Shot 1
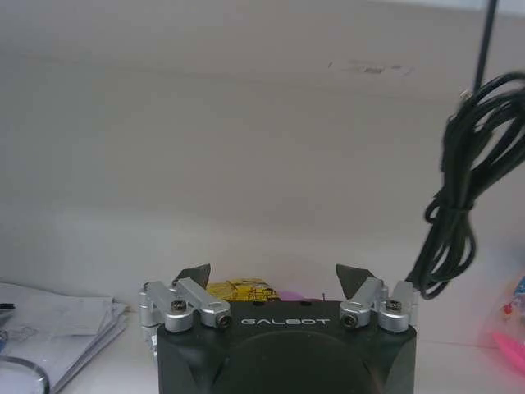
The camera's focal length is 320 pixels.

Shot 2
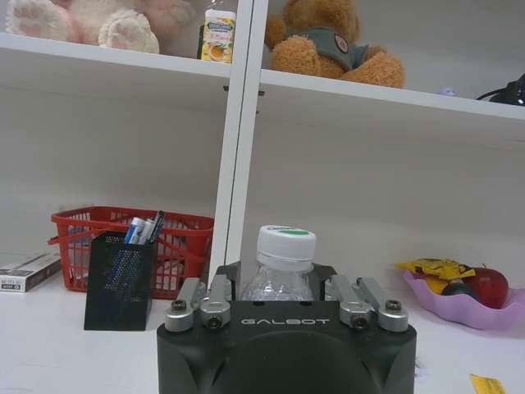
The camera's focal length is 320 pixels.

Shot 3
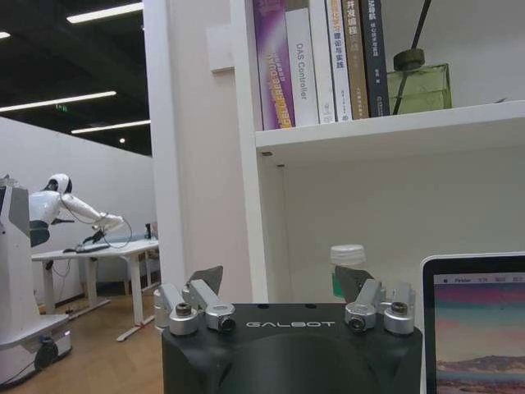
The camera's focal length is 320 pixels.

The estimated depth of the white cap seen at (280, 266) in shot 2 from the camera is 7.0 inches.
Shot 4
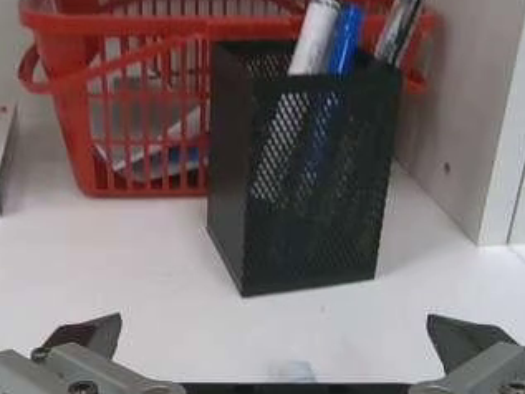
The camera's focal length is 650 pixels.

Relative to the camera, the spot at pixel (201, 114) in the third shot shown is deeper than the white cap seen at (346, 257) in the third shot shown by 11.0 inches.
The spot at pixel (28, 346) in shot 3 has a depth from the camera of 84.2 inches.
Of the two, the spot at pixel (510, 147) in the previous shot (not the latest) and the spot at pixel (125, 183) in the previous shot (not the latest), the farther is the spot at pixel (125, 183) in the previous shot (not the latest).
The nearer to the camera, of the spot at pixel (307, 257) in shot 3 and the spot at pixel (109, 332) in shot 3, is the spot at pixel (307, 257) in shot 3.
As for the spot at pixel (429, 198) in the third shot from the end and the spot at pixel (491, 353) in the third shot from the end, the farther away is the spot at pixel (429, 198) in the third shot from the end.
